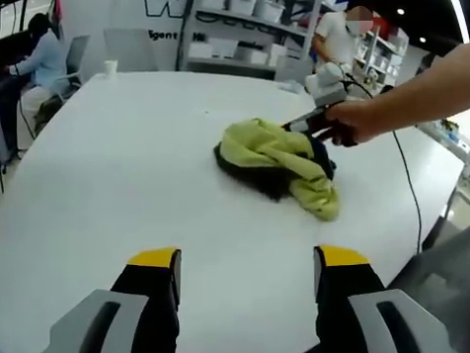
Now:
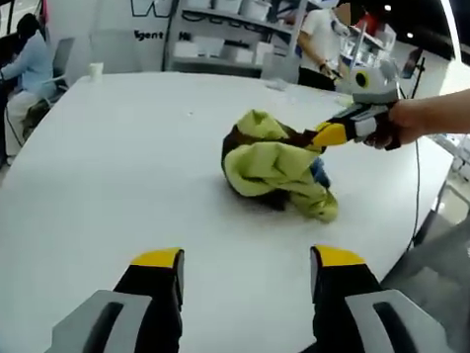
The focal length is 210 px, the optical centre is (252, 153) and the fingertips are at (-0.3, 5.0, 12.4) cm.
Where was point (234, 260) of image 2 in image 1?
[235, 257]
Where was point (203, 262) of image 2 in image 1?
[205, 259]
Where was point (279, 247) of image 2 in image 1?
[282, 246]
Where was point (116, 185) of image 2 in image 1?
[124, 181]
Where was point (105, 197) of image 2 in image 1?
[113, 192]
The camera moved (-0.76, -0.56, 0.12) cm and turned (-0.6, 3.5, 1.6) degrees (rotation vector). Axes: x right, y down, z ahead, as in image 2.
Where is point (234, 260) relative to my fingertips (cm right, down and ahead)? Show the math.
Same point in image 1: (235, 257)
Lens distortion: too large to triangulate
Depth: about 23.3 cm
Right of the camera: about -2.2 cm
Down from the camera: about 13.1 cm
From the fingertips = (right, down, depth) - fingertips = (-2.2, 13.1, 23.3) - (-0.3, 5.0, 12.4) = (-1.9, 8.1, 10.9) cm
Between the fingers? no
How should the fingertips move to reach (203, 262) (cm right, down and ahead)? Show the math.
Same point in image 1: (205, 259)
Lens distortion: too large to triangulate
Depth: about 22.1 cm
Right of the camera: about -5.8 cm
Down from the camera: about 13.0 cm
From the fingertips = (right, down, depth) - fingertips = (-5.8, 13.0, 22.1) - (-0.3, 5.0, 12.4) = (-5.5, 8.0, 9.7) cm
Between the fingers? no
